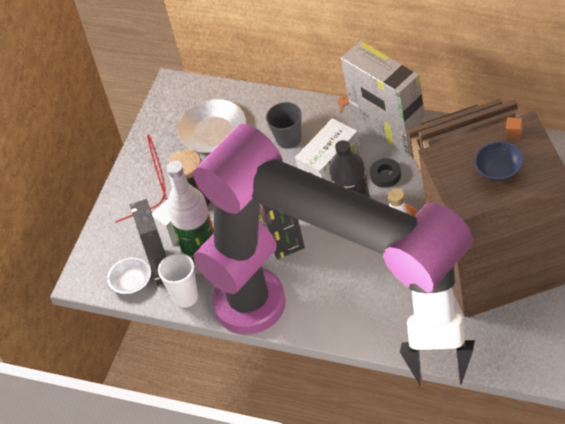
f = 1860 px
Q: Distance, the cup at (x=179, y=279) to the box at (x=382, y=94)?
A: around 0.56m
Q: depth of the box at (x=382, y=94)
A: around 3.78m
Q: What is the distance between the camera and the cup at (x=179, y=279)?
A: around 3.73m
Q: Could you estimate how far the spot at pixel (x=280, y=158) is from the camera?
A: around 3.28m
Q: What is the depth value of the spot at pixel (x=192, y=30)?
A: around 4.17m
